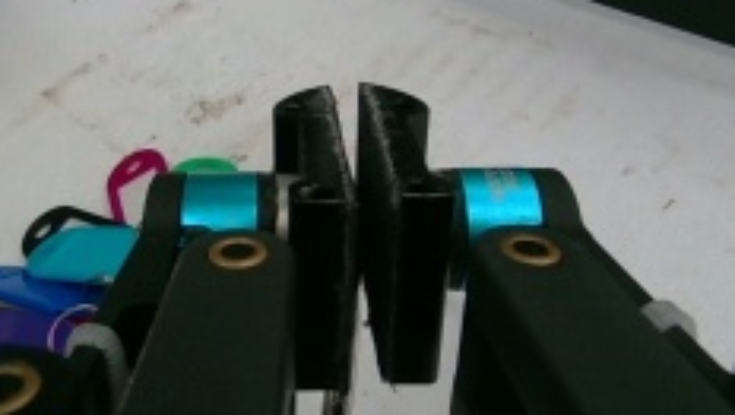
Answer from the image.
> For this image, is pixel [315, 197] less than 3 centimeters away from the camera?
no
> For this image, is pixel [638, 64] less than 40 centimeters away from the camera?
yes
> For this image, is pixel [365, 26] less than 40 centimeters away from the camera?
yes
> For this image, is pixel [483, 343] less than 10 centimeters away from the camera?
yes
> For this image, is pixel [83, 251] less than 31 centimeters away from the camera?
yes
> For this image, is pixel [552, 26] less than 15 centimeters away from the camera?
no
